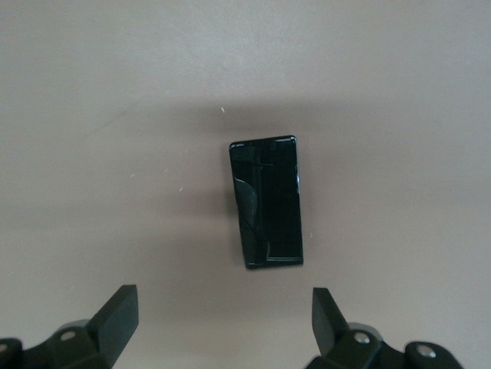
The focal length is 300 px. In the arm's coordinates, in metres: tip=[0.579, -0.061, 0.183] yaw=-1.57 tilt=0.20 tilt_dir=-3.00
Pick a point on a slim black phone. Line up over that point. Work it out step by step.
Slim black phone: at (265, 167)
Spot straight below the gripper: (231, 188)
Gap right in the picture ~ 0.037 m
Gap up in the picture ~ 0.027 m
Picture right, in the arm's axes = (cos(yaw), sin(yaw)) = (cos(-1.57), sin(-1.57)) = (0.001, -1.000)
Picture up, in the arm's axes = (-sin(yaw), cos(yaw)) = (1.000, 0.001)
Move = gap right * picture right + gap up * picture up = 0.037 * (0.001, -1.000) + 0.027 * (1.000, 0.001) = (0.027, -0.037) m
Target = tip + move = (0.579, -0.061) + (0.027, -0.037) = (0.606, -0.098) m
Length of the move = sqrt(0.027**2 + (-0.037)**2) = 0.046 m
Lined up before the move (within 0.02 m)? 0.046 >= 0.02, so no
